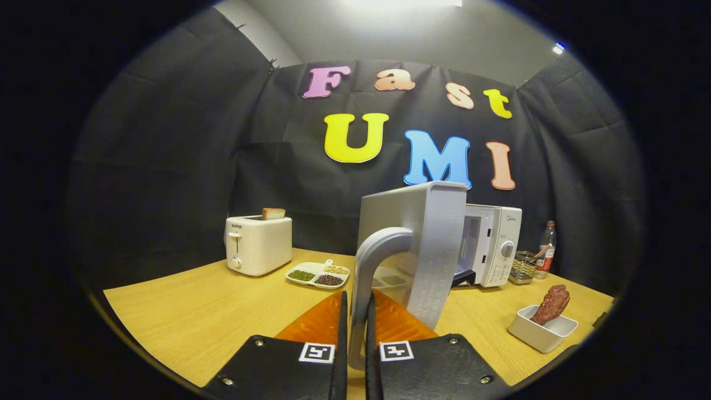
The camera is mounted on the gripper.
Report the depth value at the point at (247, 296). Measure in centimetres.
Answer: Estimated at 32.8 centimetres.
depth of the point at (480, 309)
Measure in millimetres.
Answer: I'd say 281 millimetres.
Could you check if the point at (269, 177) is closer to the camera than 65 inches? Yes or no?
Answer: Yes.
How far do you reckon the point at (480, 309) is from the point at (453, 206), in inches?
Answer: About 13.9 inches apart.
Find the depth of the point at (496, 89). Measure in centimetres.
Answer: 89.9 centimetres from the camera.
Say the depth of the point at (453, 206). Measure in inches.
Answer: It's about 4.6 inches away.
